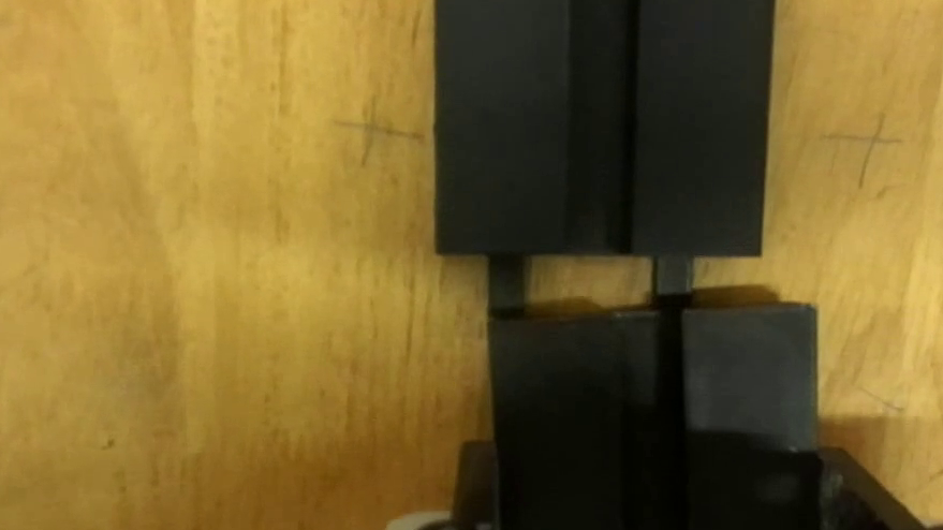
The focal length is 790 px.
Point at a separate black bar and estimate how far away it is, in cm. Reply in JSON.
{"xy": [704, 33], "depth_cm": 14.7}
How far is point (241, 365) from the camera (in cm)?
16.7
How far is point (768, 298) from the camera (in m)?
0.17
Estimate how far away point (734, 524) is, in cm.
15.4
